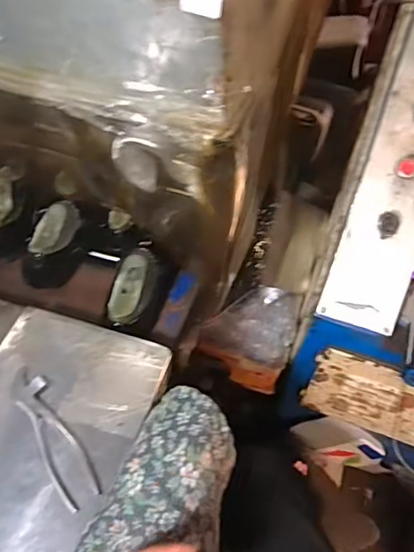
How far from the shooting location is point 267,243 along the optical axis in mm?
1077

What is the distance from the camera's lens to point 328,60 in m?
1.627

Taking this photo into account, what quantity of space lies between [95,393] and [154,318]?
180 mm

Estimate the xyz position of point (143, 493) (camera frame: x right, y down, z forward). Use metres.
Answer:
(-0.067, 0.230, 0.529)

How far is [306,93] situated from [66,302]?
3.878 feet

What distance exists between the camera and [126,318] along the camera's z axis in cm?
72.2

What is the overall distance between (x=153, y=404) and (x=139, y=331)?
0.166 m

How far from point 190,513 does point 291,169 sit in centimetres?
114.4

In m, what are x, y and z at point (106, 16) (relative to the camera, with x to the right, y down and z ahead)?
(-0.086, -0.221, 0.450)

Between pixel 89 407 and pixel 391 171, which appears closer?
pixel 89 407

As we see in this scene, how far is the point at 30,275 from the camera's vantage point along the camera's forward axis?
80.5 cm

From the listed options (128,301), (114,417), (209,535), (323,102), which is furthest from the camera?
(323,102)

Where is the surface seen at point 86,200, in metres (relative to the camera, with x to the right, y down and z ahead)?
(-0.201, -0.126, 0.865)

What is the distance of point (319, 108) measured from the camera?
167.1 centimetres

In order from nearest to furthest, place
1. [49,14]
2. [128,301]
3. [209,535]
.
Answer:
[49,14], [209,535], [128,301]

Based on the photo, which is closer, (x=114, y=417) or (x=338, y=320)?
(x=114, y=417)

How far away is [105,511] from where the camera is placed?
1.741 feet

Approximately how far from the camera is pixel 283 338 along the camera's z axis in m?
1.124

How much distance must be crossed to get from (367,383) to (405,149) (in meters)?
0.429

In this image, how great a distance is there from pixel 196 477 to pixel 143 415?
0.393 feet

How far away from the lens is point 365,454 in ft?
4.120

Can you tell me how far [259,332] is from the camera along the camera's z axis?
111.9 centimetres

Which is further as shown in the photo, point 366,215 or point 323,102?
point 323,102
